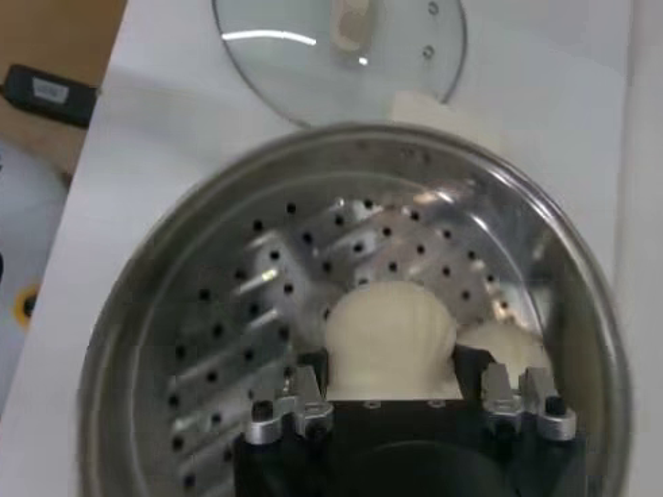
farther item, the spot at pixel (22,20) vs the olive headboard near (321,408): No olive headboard in view
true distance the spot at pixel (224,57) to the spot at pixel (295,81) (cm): 7.4
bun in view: True
